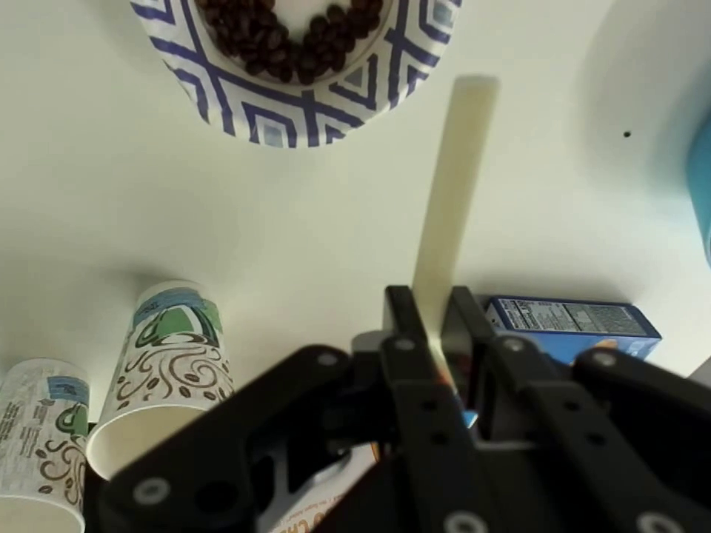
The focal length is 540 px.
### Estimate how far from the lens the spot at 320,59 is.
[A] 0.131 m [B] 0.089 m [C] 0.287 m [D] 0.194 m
C

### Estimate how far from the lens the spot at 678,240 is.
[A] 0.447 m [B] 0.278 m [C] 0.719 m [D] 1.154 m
A

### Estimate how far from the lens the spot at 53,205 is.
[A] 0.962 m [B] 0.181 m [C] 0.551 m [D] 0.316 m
D

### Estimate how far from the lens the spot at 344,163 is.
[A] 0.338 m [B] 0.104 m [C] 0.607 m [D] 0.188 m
A

